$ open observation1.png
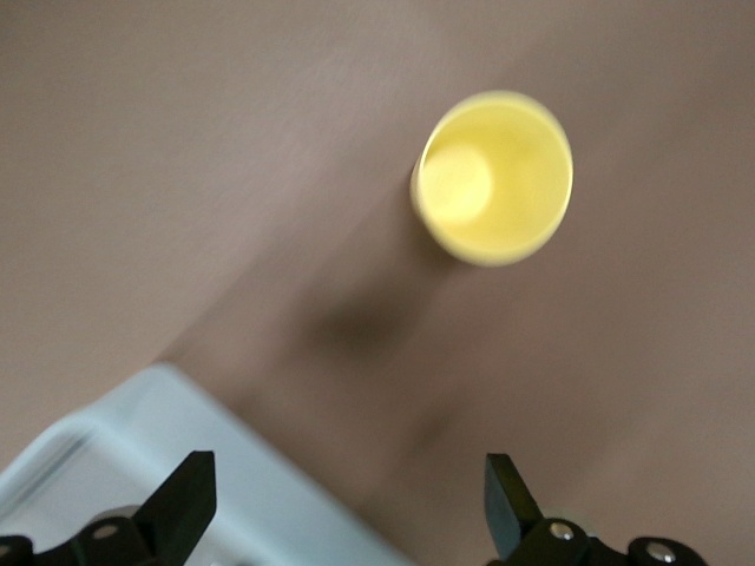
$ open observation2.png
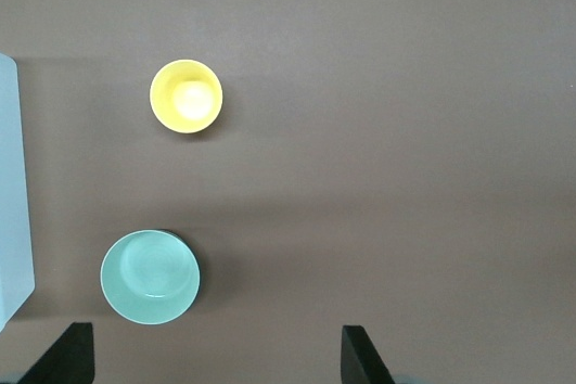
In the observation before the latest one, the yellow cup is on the right.
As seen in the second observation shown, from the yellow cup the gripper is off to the right.
